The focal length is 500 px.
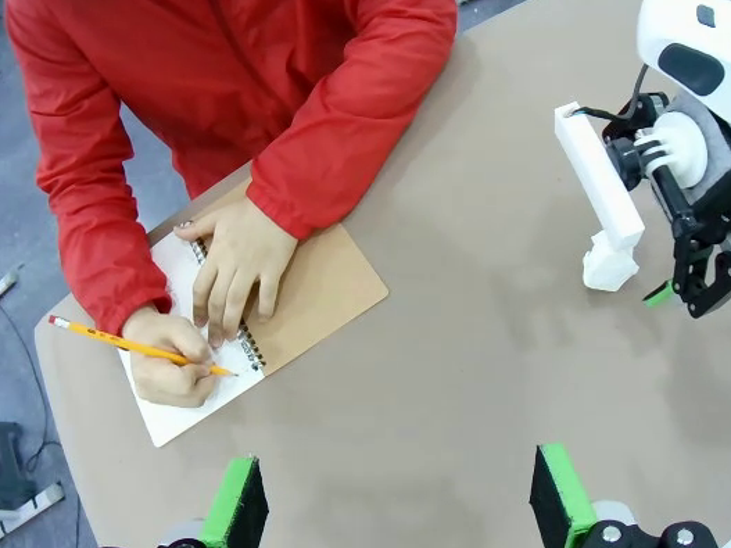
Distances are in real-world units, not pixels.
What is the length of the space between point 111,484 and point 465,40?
0.64 m

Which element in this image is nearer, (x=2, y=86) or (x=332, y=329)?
(x=332, y=329)

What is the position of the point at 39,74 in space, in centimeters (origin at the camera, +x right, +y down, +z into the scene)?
(-35.7, -22.7, 44.4)

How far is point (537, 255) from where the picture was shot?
44.1cm

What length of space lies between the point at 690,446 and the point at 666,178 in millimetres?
253

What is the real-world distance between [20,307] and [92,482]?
1.67 metres

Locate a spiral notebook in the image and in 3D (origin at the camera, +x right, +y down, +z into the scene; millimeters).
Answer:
(326,287), at (-37, 13, 476)

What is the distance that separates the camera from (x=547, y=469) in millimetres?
118

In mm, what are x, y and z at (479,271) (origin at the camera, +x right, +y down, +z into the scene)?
(103, -3, 449)

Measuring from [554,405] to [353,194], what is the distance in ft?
0.88

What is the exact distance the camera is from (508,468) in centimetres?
38.2

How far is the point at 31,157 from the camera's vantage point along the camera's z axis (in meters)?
2.03

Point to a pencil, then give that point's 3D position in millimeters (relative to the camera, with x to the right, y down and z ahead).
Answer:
(138, 348), at (-209, 67, 426)

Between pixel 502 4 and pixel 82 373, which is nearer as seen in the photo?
pixel 82 373

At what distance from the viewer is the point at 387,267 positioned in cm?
47.0

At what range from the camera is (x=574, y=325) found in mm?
411

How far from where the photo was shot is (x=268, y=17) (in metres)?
0.52

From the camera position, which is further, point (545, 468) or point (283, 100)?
point (283, 100)

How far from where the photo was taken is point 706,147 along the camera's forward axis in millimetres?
218
